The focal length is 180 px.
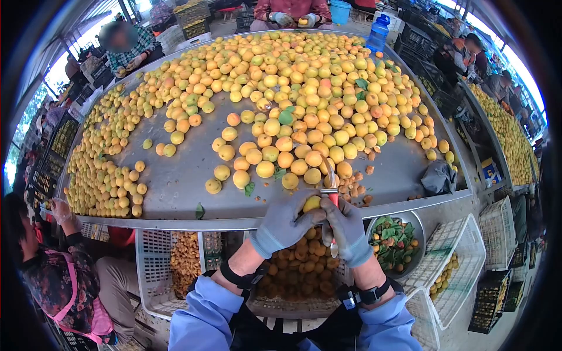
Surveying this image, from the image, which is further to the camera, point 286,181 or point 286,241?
point 286,181

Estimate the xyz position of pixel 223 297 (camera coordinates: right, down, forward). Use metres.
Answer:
(-0.105, 0.207, 0.277)

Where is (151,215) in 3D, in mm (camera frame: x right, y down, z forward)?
(-409, 94, 464)

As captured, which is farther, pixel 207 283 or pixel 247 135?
pixel 247 135

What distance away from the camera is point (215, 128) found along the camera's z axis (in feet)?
1.839

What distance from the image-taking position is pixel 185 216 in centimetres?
46.3

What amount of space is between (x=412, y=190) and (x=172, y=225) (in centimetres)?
69.7

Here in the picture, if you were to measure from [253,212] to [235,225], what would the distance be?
73 mm

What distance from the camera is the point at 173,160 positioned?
1.691 feet

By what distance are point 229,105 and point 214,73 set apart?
15.9 cm

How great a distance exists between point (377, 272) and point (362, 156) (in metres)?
0.349

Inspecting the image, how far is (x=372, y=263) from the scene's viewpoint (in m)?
0.272

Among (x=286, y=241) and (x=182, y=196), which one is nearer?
(x=286, y=241)

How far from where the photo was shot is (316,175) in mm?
444

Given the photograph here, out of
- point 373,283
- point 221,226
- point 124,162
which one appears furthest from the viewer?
point 124,162

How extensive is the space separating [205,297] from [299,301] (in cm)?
45.8

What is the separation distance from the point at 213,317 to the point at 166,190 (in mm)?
403

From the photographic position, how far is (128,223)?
40.8 cm

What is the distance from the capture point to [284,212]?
0.301m

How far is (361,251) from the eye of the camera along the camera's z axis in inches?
10.73

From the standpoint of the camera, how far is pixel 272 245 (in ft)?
1.006

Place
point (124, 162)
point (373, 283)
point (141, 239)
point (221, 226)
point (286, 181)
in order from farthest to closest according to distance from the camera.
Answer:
point (141, 239) > point (124, 162) > point (286, 181) > point (221, 226) > point (373, 283)

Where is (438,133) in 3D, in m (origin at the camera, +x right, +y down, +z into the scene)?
(0.691, -0.229, 0.529)
